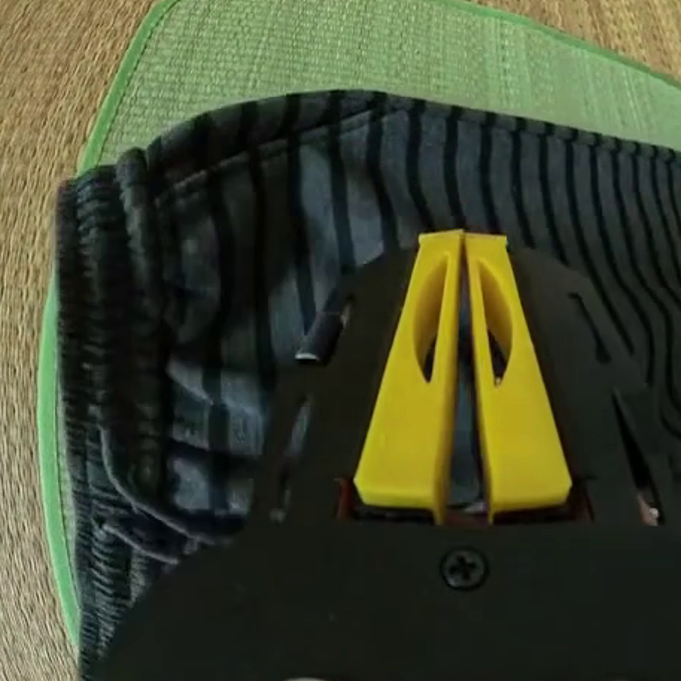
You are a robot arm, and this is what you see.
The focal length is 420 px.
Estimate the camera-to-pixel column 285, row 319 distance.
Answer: Roughly 20.9 centimeters
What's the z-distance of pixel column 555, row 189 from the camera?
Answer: Roughly 24.4 centimeters
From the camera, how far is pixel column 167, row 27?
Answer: Roughly 23.0 centimeters
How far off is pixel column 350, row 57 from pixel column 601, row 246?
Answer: Roughly 22.4 centimeters
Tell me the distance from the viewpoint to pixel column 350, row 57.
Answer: Roughly 24.6 centimeters
